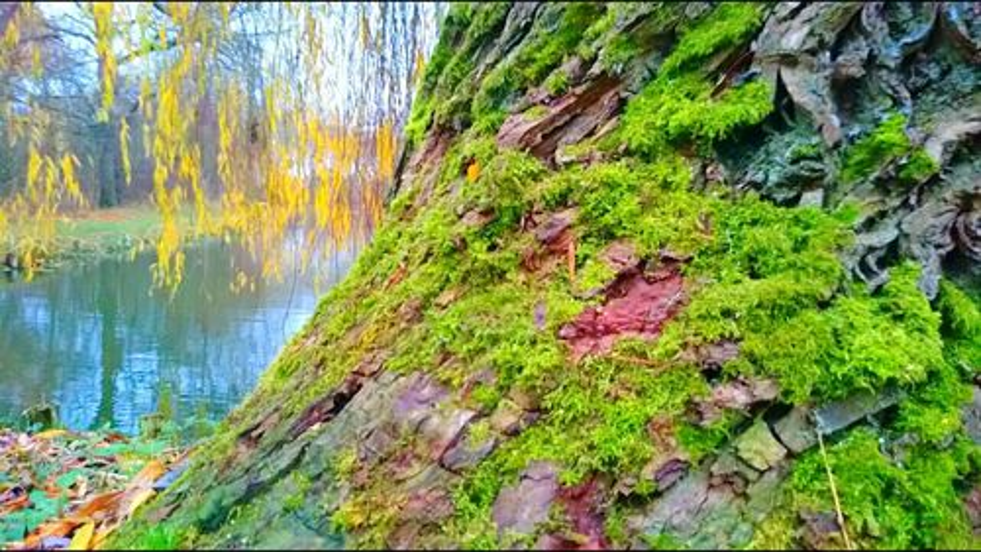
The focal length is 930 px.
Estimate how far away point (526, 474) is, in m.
0.643
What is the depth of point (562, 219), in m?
0.781
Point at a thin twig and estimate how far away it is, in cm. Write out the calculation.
Location: (834, 494)
Endpoints: (817, 431), (850, 549)
Size in pixels = √((850 - 817)² + (549 - 431)²) = 123 px
Real size ≈ 8.0 cm
Distance from the camera = focal length × real size / size in pixels = 930 × 8.0 / 123 = 60.5 cm
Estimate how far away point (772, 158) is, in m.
0.751
